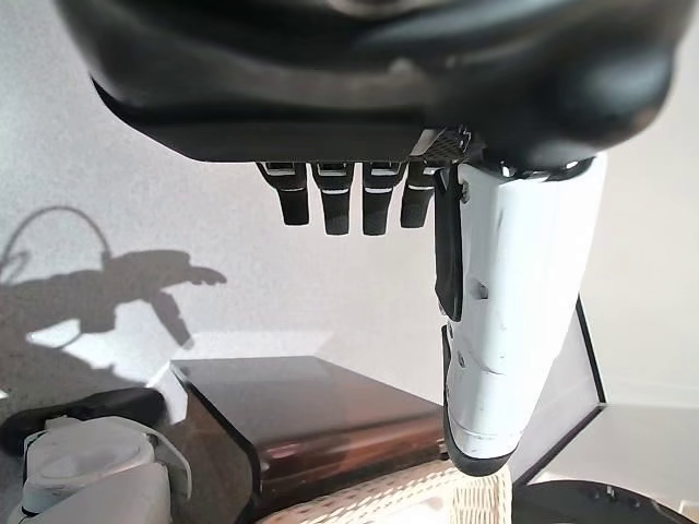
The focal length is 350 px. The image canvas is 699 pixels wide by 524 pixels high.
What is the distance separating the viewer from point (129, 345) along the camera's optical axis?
1.785 feet

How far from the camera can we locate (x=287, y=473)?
0.938 feet

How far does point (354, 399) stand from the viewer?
17.67 inches

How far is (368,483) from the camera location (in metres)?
0.332

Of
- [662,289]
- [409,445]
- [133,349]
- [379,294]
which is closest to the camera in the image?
[409,445]

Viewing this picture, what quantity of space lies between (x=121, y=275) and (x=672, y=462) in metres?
1.496

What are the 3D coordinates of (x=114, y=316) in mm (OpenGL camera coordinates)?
(-370, -88, -540)

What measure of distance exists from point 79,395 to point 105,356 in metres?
0.058

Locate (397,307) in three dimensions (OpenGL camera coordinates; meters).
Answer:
(0.098, -0.125, -0.895)

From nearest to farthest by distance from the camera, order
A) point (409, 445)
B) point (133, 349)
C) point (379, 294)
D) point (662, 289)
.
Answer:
point (409, 445) → point (133, 349) → point (379, 294) → point (662, 289)

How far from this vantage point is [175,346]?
580 millimetres

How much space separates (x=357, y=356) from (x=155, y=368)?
39.7cm

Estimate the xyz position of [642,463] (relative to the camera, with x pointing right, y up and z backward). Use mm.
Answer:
(848, -611, -1048)

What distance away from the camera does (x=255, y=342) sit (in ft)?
2.165

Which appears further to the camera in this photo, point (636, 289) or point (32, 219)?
point (636, 289)

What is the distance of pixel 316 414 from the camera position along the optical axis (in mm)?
376

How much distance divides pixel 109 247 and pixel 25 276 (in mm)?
106

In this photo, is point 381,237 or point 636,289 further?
point 636,289

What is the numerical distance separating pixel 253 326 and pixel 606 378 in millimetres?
1527

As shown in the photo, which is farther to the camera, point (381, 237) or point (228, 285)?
point (381, 237)

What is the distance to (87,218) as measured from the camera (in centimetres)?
54.5

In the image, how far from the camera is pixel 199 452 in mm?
566

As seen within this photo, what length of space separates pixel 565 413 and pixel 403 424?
48.12 inches
